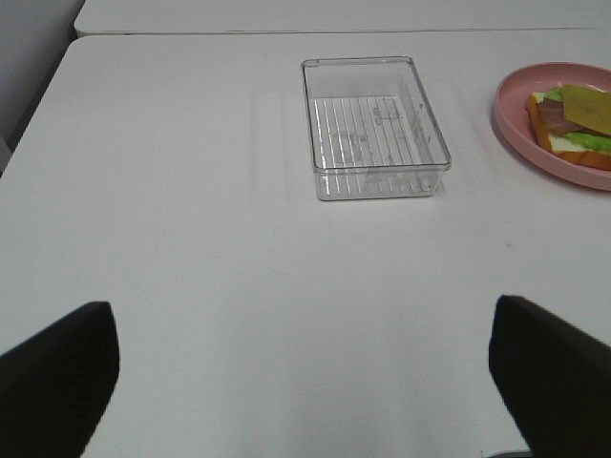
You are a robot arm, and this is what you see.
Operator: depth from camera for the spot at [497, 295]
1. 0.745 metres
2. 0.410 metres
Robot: 2
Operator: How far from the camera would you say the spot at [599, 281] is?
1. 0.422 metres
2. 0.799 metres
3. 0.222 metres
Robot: 1
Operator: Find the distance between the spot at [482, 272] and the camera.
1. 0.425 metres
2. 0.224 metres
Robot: 1
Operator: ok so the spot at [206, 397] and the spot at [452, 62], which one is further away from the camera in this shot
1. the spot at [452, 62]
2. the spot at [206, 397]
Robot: 1
